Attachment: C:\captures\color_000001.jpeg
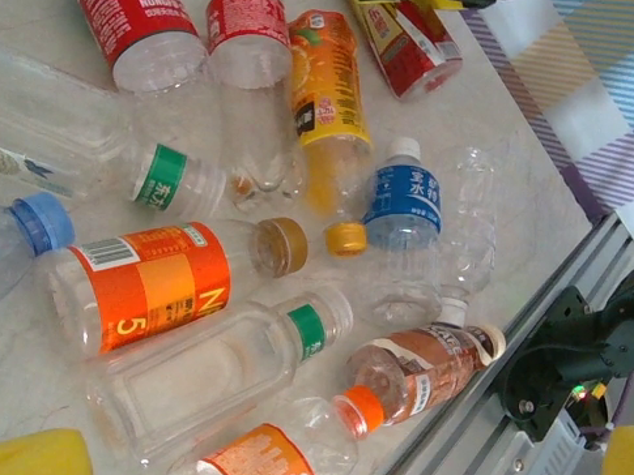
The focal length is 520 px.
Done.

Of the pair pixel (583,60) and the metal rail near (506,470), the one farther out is pixel (583,60).
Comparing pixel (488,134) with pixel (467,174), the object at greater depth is pixel (488,134).
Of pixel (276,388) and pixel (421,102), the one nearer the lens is pixel (276,388).
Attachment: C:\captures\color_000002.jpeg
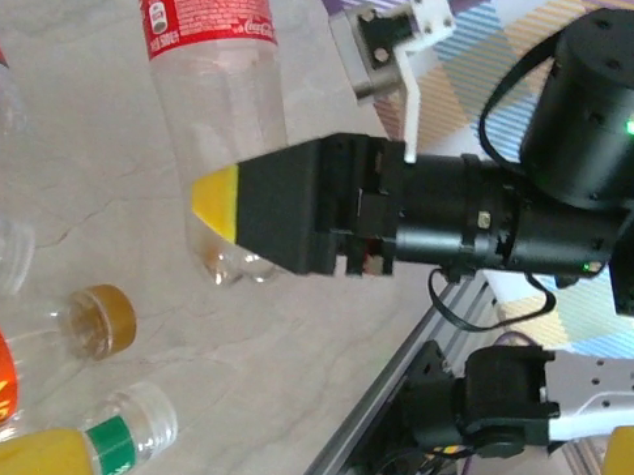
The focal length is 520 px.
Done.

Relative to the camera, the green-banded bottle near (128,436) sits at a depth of 0.26 meters.
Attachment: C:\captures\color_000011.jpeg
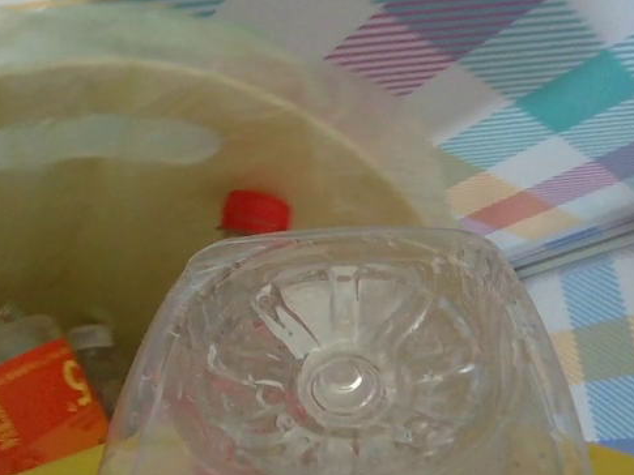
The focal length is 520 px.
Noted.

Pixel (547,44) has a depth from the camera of 0.40 meters.
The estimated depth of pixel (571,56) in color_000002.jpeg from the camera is 0.18 meters.
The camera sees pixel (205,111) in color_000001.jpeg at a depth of 0.39 meters.
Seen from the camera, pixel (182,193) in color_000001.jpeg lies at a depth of 0.32 meters.
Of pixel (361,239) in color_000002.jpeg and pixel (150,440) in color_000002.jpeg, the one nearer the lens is pixel (361,239) in color_000002.jpeg.
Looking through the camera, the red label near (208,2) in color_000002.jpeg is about 0.24 meters away.
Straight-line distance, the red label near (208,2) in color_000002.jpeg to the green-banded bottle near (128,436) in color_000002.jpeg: 0.21 meters.
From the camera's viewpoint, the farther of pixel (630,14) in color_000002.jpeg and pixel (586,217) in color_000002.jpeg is pixel (586,217) in color_000002.jpeg.
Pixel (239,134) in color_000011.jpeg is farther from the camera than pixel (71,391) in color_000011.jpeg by 0.04 meters.
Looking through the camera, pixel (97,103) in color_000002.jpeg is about 0.36 meters away.
